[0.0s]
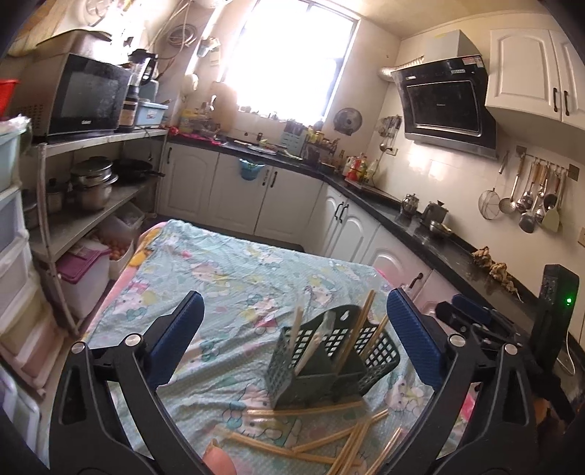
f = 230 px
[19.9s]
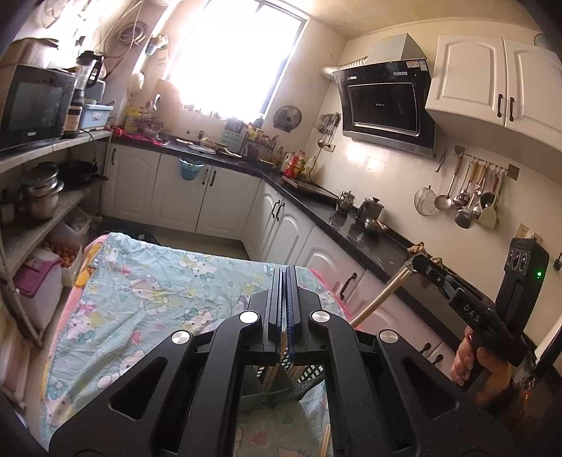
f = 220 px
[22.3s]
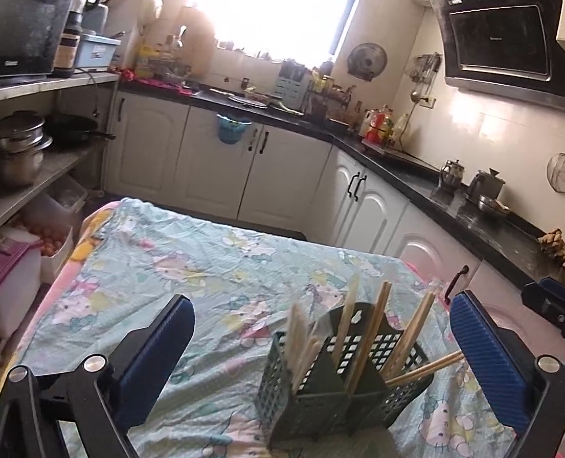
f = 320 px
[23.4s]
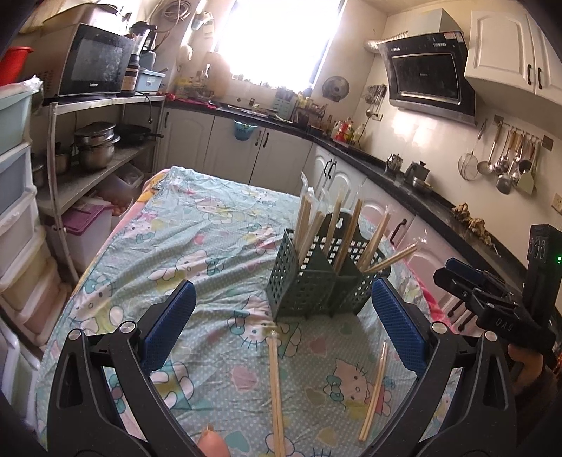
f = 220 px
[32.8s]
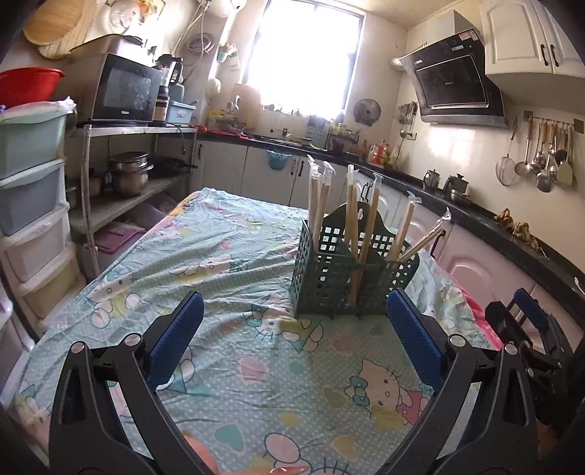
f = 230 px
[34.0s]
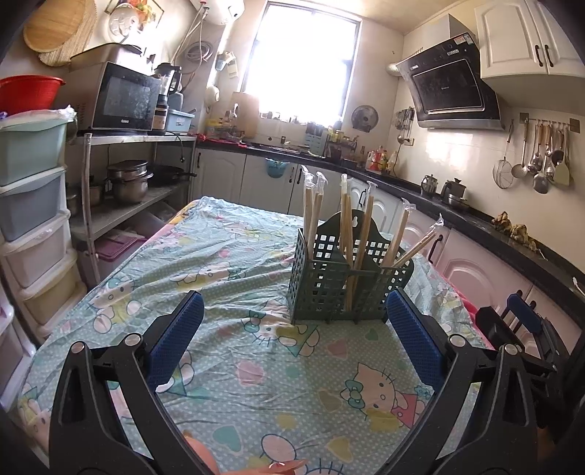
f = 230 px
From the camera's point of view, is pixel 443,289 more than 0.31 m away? Yes.
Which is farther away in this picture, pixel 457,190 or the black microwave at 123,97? Pixel 457,190.
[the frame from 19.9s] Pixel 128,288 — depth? About 0.399 m.
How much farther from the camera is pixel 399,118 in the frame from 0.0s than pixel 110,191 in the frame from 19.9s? 0.473 m.
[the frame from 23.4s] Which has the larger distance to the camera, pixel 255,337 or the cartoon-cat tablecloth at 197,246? The cartoon-cat tablecloth at 197,246.
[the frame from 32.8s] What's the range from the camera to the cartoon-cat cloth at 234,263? About 0.389 m.
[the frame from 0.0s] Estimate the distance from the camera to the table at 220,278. About 0.492 m.
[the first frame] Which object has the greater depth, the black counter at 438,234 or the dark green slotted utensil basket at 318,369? The black counter.
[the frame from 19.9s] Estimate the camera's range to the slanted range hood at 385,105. About 1.144 m.
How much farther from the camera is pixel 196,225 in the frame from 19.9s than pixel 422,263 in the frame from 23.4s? 1.059 m.
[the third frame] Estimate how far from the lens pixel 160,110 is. About 1.475 m.
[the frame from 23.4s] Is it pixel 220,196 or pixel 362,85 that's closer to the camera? Pixel 220,196.
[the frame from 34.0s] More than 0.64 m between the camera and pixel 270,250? No.
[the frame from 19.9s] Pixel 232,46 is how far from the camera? About 1.633 m.
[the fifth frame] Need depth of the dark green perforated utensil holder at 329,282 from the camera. About 0.291 m.
